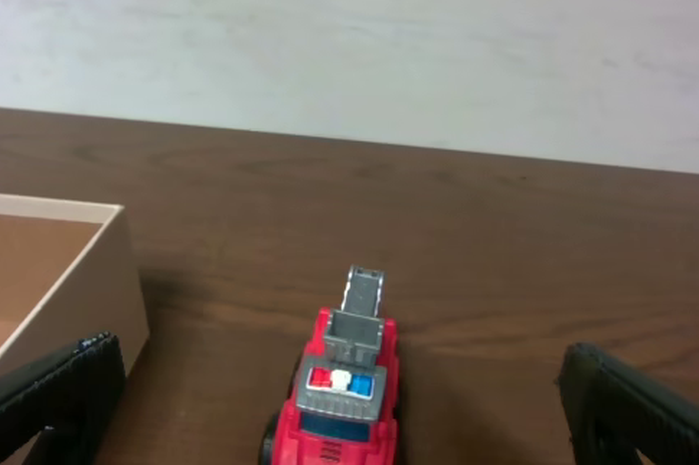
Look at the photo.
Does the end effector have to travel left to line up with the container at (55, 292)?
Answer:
yes
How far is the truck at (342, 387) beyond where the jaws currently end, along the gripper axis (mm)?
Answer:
about 84 millimeters
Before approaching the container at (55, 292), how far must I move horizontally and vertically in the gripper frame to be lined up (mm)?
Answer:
left: 124 millimeters; down: 49 millimeters
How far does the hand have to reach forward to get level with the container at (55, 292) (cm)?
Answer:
about 9.6 centimeters
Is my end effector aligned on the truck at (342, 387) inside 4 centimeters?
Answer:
no
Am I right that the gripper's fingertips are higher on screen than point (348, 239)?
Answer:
no
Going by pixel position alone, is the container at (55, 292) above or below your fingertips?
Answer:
above
